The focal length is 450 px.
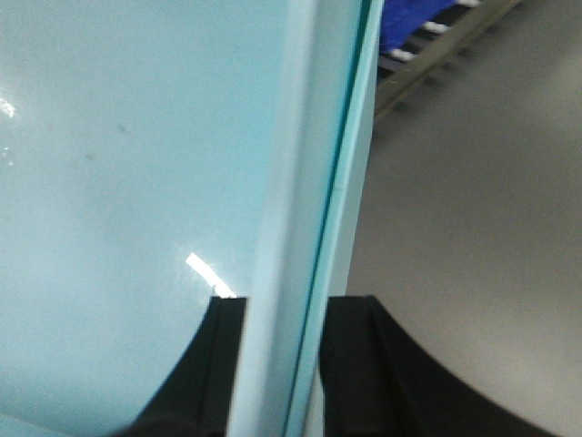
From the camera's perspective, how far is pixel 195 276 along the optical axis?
180 millimetres

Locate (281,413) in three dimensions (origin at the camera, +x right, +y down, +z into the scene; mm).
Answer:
(-2, 43, 93)

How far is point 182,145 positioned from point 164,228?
0.034 meters

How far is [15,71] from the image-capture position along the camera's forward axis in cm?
19.0

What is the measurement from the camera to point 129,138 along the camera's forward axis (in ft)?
0.605

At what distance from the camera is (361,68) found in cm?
11.5

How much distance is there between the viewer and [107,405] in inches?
7.64

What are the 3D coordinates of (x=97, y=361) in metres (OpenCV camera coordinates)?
(-0.082, 0.067, 0.193)

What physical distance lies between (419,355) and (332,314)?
0.022 metres

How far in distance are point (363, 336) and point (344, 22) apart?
0.069 meters

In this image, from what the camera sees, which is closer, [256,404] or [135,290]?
[256,404]

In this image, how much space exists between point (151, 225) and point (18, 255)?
2.41 inches

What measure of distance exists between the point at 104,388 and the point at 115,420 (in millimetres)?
14

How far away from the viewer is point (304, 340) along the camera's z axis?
10.0cm

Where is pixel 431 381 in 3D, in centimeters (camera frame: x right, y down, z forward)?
(2.3, 2.9, 7.6)

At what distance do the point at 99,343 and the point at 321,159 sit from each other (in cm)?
14.2

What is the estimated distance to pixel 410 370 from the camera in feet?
0.257

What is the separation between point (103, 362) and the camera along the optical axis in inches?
7.57

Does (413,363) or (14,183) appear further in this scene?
(14,183)

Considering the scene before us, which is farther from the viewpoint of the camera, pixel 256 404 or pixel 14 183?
pixel 14 183

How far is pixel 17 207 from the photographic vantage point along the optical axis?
19.2 cm
